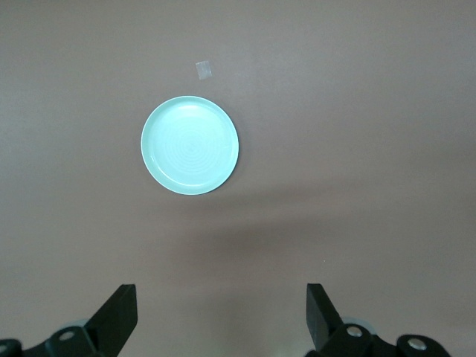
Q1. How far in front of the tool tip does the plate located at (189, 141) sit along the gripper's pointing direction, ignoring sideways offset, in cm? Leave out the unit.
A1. 39.6

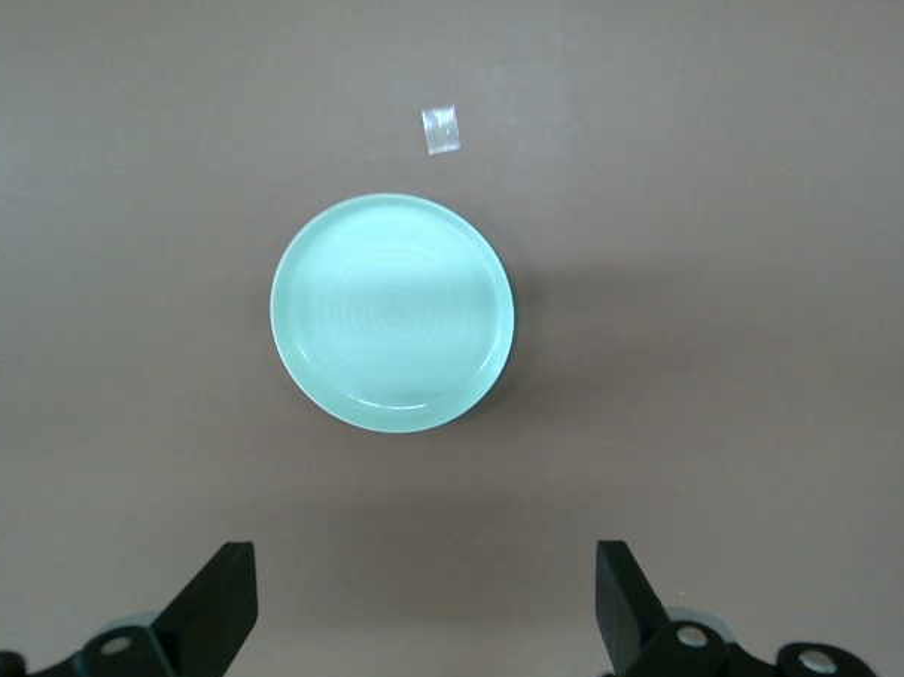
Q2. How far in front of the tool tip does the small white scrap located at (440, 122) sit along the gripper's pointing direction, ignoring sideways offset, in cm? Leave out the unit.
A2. 26.7

